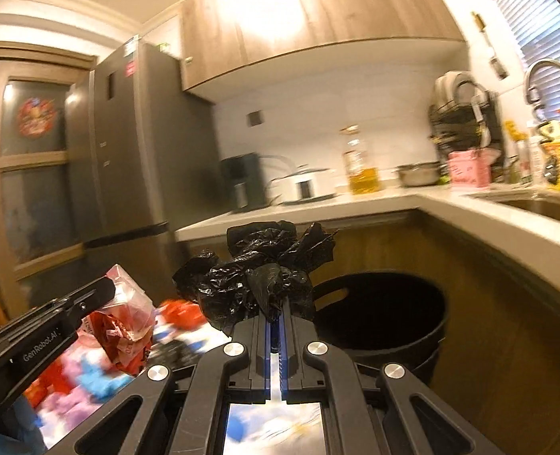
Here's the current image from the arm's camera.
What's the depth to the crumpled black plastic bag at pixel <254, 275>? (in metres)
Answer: 0.134 metres
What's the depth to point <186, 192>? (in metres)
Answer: 1.136 metres
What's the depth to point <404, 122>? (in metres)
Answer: 1.211 metres
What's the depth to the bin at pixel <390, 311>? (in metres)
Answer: 0.396 metres
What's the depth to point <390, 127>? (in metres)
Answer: 1.239 metres
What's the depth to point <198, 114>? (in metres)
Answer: 1.288 metres
